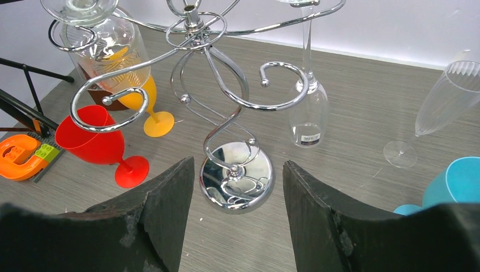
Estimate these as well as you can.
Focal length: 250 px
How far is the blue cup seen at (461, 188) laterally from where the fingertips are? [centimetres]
Right by 28.8 cm.
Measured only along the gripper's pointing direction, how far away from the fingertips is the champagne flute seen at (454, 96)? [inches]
Approx. 6.0 in.
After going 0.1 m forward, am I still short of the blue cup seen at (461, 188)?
No.
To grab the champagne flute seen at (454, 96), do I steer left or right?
Right.
